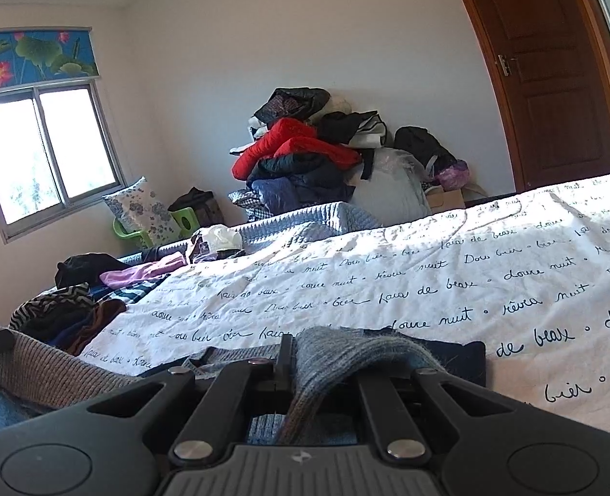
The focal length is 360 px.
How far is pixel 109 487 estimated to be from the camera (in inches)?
1.59

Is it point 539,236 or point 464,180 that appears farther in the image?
point 464,180

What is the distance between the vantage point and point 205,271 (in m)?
0.837

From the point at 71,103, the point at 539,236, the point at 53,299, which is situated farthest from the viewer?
the point at 71,103

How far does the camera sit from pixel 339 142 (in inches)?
77.04

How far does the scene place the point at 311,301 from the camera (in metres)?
0.490

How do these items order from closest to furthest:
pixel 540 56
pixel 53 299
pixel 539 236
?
pixel 539 236 < pixel 53 299 < pixel 540 56

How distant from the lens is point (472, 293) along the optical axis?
36.8cm

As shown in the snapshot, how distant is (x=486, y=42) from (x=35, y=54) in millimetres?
3157

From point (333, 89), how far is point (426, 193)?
3.221ft

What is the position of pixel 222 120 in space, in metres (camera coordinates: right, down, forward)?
(-0.649, -1.011, 2.697)

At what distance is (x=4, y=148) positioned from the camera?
66.94 inches

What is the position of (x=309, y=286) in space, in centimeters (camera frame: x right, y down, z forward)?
(0.7, 5.8, 54.7)

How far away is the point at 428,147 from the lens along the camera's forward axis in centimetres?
206.5

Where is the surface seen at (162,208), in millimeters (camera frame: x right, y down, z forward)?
(-1045, -298, 2514)

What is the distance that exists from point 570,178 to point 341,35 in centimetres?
184.8

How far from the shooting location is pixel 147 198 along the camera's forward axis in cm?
243.9

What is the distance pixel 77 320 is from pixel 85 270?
0.558 metres

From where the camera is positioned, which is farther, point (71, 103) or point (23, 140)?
point (71, 103)

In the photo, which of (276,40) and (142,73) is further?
(142,73)

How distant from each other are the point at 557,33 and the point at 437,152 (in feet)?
4.187

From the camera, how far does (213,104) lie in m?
2.668

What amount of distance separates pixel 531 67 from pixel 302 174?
1679 millimetres
